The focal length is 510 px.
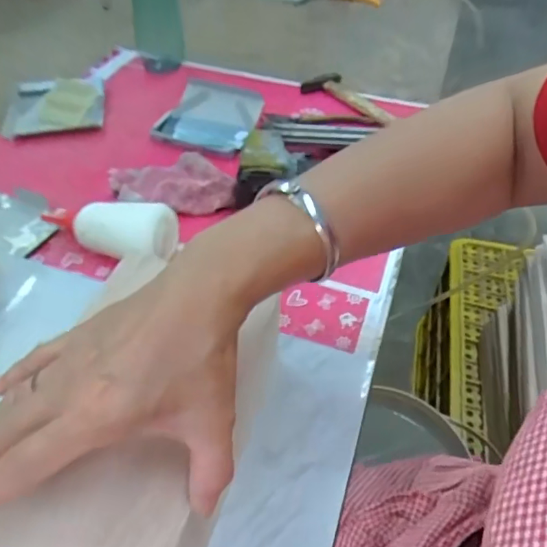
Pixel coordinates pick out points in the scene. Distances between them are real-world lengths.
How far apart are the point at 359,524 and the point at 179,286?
26.8cm

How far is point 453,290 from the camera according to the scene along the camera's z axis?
2.830ft

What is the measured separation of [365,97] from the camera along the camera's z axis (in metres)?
0.790

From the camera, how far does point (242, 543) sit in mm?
341

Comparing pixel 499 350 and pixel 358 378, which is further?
pixel 499 350

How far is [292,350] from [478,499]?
18.3 cm

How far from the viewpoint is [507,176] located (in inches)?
11.54

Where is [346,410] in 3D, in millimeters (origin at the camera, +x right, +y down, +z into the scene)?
(61, 113, 420)

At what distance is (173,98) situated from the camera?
80.5 centimetres

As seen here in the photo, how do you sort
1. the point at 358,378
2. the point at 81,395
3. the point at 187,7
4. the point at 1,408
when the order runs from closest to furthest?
the point at 81,395
the point at 1,408
the point at 358,378
the point at 187,7

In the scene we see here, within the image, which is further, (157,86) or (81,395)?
(157,86)

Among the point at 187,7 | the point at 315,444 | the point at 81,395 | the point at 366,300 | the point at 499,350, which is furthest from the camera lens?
the point at 187,7

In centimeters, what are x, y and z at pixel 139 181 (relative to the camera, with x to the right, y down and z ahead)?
(-16.3, -11.2, 61.9)

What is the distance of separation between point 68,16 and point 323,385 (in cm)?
107.9

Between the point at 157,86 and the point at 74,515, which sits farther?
the point at 157,86

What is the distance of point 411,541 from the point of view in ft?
1.142

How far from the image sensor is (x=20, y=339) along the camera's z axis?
443 mm

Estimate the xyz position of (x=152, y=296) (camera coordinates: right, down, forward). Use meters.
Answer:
(-0.060, 0.011, 0.252)

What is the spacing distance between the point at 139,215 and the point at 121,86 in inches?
15.70

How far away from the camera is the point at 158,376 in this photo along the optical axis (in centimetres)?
24.4

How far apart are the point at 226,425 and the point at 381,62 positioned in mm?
803

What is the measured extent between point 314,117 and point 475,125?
0.471m

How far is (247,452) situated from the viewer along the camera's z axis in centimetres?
38.4
